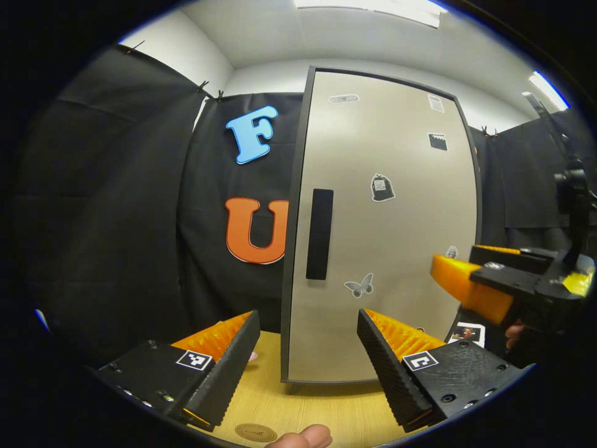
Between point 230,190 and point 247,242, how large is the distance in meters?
0.272

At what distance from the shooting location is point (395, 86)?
1.005ft

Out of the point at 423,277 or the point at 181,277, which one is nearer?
the point at 423,277

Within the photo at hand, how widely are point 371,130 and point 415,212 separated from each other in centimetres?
18.5

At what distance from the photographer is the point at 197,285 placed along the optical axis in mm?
810

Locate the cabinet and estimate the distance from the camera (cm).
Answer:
(390, 236), 30.1 cm

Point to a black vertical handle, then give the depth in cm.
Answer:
[319, 233], 31.2 cm

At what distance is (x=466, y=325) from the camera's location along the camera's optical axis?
435 mm

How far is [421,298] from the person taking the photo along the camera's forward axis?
0.957 feet

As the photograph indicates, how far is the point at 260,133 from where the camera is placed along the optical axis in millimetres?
858

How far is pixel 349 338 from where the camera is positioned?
30.6 cm

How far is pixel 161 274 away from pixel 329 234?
74.7cm

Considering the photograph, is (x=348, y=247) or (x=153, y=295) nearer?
(x=348, y=247)

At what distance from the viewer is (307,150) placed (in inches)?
12.44

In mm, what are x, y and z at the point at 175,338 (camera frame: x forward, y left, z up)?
(646, 593, -598)

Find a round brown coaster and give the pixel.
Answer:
(255, 432)

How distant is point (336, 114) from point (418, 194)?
0.733 feet

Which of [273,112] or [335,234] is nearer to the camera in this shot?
[335,234]

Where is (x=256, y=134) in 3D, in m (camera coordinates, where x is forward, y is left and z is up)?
(0.858, 0.211, 0.491)

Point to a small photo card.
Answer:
(469, 333)

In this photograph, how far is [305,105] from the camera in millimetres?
319
